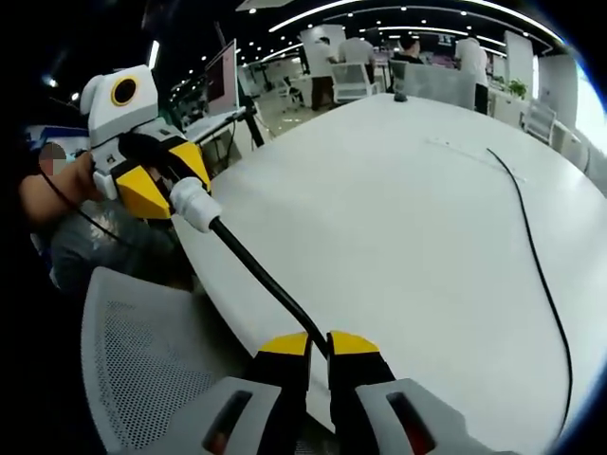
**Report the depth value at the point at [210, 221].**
9.4 cm

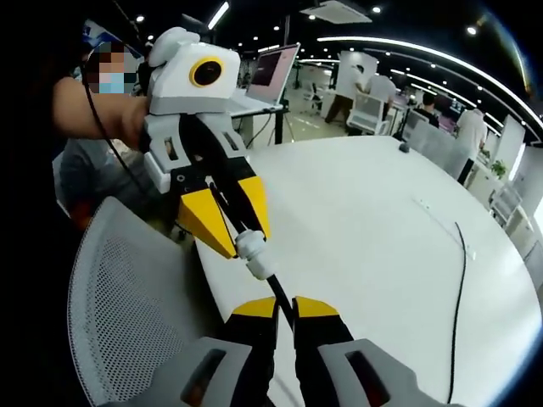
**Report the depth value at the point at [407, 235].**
34.2 cm

